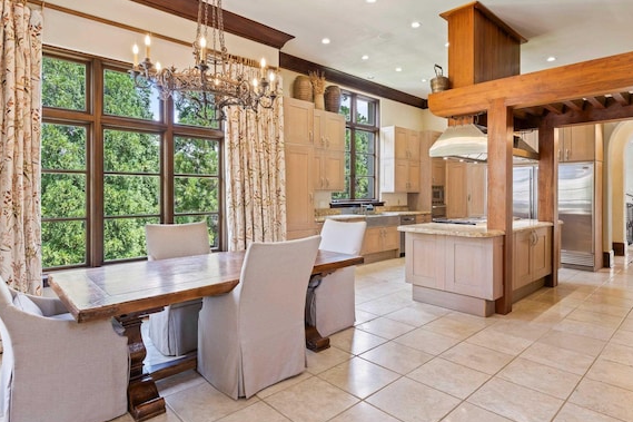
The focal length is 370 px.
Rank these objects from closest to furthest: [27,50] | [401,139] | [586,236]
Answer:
[27,50], [586,236], [401,139]

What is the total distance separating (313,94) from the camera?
5648 millimetres

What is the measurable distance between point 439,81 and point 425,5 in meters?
0.81

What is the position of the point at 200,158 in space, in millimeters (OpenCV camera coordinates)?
(-1391, -634, 4512)

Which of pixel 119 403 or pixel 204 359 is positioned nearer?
pixel 119 403

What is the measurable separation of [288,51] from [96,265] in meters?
3.66

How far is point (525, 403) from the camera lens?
7.08ft

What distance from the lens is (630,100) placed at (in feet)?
13.4

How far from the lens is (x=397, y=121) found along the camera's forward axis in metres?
7.46

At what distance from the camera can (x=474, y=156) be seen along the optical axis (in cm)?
402

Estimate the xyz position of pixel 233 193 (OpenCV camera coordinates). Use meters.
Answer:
(-0.98, -0.21, 4.40)

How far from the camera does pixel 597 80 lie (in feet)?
10.1

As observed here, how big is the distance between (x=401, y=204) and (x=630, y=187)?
7855 millimetres

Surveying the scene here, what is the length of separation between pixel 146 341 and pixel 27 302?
3.73 ft

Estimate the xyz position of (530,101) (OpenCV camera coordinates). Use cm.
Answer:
(204, -104, 349)

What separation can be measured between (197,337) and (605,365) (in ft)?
9.61

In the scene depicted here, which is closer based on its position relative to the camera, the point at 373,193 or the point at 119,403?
the point at 119,403

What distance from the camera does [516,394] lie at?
2.25 m

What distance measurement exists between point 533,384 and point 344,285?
1560 mm

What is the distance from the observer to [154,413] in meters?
2.12

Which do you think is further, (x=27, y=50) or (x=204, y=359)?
(x=27, y=50)

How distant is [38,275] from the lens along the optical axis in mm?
3147

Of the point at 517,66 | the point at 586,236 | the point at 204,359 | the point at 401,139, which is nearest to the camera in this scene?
the point at 204,359
